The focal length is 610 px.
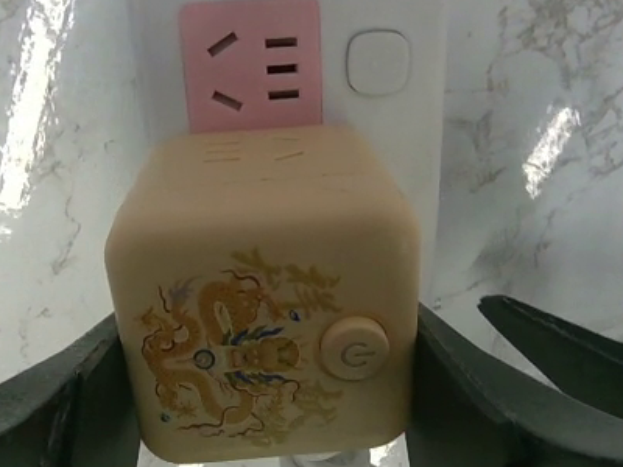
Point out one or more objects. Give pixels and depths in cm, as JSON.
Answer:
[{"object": "tan cube plug", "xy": [260, 285], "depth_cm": 10.7}]

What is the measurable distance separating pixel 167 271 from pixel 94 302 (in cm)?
12.0

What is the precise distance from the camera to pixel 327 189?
112 millimetres

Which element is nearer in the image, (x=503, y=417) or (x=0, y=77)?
(x=503, y=417)

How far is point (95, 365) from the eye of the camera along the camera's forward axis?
3.98 inches

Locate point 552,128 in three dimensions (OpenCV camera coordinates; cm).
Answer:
(8.4, -3.7, 21.7)

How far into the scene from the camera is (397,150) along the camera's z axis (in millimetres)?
163

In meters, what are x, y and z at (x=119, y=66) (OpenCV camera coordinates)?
(-0.057, -0.050, 0.179)

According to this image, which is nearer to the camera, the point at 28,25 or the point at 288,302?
the point at 288,302

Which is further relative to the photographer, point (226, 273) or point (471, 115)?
point (471, 115)

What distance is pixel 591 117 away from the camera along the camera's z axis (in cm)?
21.8

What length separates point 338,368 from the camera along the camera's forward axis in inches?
4.48

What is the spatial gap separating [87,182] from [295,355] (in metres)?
0.111

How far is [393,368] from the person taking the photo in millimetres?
117

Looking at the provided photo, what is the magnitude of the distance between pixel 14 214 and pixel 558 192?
19.0 cm

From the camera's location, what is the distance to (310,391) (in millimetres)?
117

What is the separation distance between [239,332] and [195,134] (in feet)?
0.199

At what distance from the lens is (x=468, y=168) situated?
0.713ft
